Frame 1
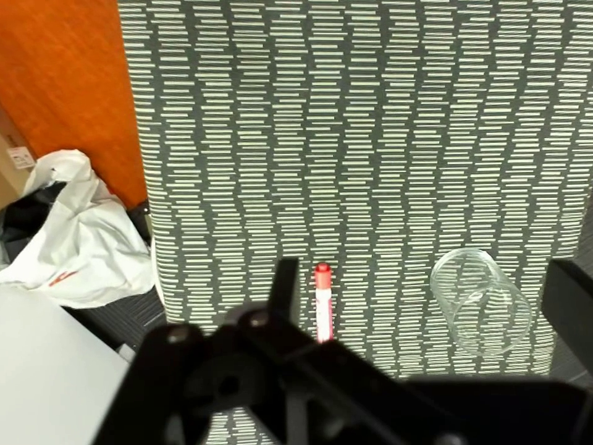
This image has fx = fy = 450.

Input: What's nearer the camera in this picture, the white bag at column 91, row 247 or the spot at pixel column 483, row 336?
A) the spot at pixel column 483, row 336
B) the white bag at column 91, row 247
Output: A)
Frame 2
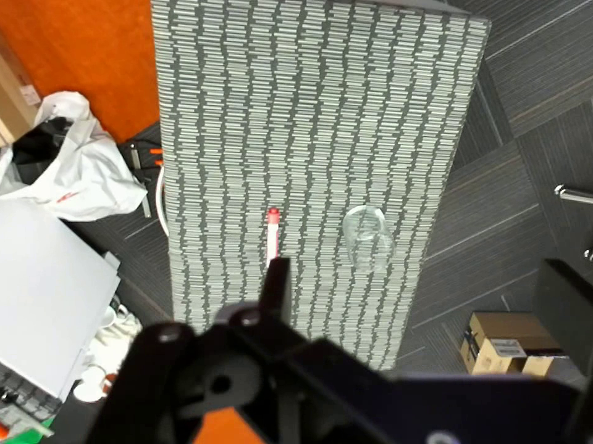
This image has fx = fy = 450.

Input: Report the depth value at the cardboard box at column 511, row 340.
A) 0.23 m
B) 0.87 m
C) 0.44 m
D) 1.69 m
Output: D)
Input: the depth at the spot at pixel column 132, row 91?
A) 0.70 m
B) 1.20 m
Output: B)
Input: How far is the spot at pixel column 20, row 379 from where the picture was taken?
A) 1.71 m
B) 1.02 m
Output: B)
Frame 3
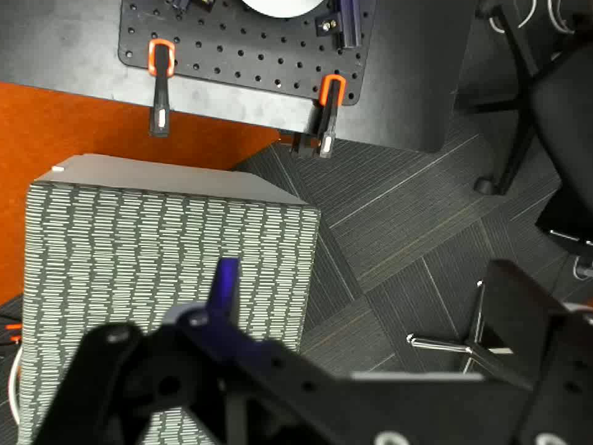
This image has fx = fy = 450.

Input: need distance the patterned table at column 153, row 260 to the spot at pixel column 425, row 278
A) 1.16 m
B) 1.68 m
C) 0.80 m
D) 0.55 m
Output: A)
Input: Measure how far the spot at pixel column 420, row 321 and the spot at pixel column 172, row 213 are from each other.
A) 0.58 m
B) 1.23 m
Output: B)
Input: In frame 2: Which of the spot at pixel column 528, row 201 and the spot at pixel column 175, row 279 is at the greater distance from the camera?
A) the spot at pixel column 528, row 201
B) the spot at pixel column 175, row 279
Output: A)
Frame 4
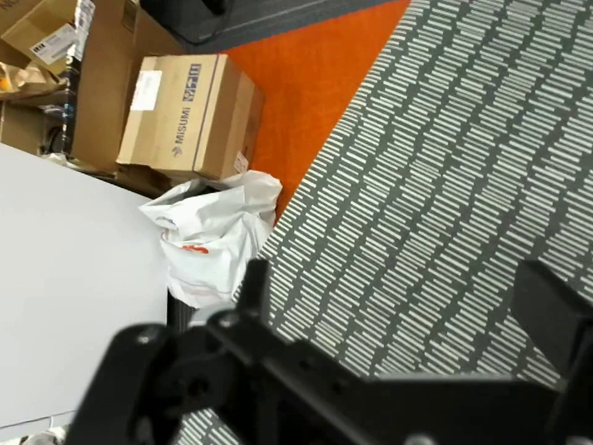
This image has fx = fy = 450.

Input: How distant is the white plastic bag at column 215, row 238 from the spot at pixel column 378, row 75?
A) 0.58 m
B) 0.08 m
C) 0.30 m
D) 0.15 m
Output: A)
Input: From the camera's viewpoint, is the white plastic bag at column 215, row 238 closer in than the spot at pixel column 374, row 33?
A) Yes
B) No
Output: A)
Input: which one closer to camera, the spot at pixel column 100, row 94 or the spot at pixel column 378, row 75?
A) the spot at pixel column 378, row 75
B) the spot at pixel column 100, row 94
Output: A)
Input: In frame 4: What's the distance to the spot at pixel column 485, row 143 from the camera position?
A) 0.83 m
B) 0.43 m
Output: B)
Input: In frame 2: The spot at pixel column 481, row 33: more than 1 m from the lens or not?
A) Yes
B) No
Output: B)
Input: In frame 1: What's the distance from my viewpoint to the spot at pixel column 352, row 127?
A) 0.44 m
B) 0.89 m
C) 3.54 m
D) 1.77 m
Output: A)
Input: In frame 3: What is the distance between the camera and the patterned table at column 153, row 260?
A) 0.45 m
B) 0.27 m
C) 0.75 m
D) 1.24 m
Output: C)
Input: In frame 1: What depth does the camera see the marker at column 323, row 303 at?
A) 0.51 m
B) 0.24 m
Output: A)
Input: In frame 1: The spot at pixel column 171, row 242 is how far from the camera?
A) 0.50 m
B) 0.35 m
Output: A)
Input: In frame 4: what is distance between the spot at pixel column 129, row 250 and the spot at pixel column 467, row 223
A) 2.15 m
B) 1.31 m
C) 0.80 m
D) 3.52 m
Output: C)
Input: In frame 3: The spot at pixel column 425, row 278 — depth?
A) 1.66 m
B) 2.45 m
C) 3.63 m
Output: A)
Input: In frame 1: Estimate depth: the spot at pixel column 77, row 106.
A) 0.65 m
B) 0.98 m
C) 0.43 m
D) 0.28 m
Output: B)
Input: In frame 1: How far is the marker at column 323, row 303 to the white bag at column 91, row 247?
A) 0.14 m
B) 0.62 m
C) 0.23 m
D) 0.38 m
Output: B)
